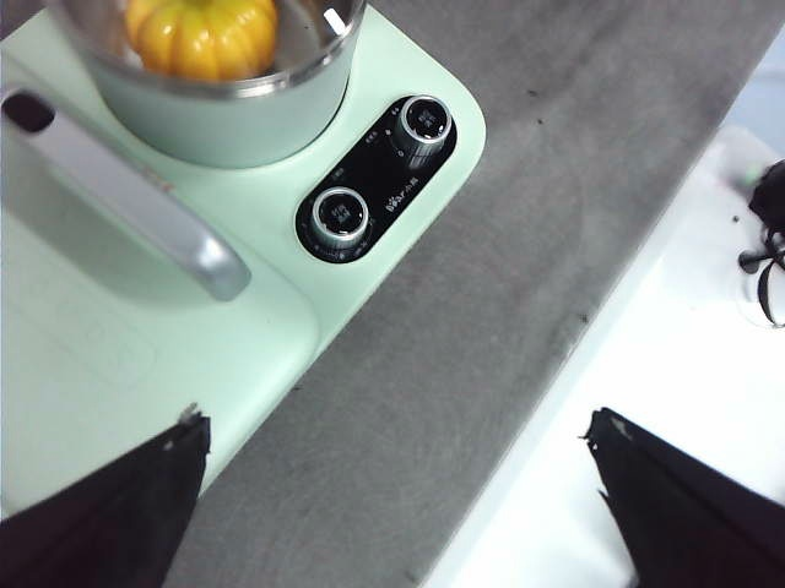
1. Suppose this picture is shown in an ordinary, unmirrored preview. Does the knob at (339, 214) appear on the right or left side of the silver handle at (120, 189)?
right
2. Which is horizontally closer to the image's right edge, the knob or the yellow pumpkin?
the knob
